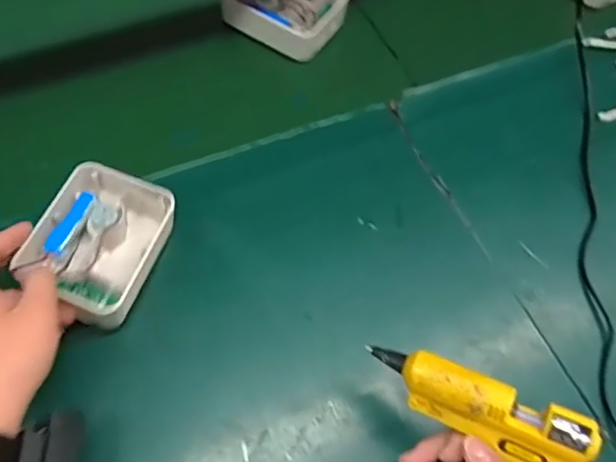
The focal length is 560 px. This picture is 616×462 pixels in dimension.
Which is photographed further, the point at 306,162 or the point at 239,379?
the point at 306,162

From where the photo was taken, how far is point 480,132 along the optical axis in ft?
1.973

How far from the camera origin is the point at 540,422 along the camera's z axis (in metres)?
0.379

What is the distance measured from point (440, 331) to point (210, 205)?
233 millimetres

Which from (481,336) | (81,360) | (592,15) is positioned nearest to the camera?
(81,360)

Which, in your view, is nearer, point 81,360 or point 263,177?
point 81,360

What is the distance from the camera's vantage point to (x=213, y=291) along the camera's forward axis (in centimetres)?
49.1

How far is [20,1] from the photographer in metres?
0.740

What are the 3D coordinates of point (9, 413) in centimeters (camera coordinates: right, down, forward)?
(-19.4, 11.9, 34.5)

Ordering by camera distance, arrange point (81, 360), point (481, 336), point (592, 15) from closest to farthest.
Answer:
point (81, 360), point (481, 336), point (592, 15)

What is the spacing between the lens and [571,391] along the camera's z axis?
1.654ft

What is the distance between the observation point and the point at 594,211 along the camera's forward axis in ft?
1.931

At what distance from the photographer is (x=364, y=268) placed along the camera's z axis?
0.534 meters

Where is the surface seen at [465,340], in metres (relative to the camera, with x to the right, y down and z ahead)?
(0.133, 0.095, 0.508)

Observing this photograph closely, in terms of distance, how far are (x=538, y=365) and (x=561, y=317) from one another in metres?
0.051

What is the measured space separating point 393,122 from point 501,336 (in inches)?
9.39

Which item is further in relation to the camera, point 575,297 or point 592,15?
point 592,15

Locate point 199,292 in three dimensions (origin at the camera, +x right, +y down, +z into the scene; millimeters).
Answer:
(-97, 54, 490)

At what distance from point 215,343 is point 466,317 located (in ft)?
0.731

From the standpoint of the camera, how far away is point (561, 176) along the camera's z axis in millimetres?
599

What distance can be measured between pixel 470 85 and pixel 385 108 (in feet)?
0.302

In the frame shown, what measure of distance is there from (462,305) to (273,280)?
0.172 metres

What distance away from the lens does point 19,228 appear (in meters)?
0.435
